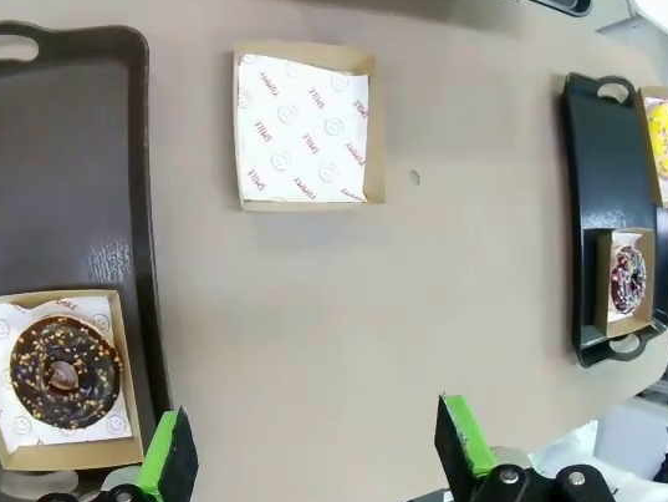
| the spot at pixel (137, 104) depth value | 33 centimeters. |
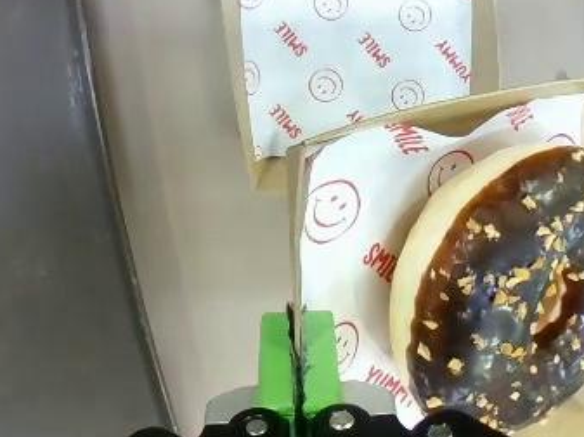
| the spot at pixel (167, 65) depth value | 32 centimeters. |
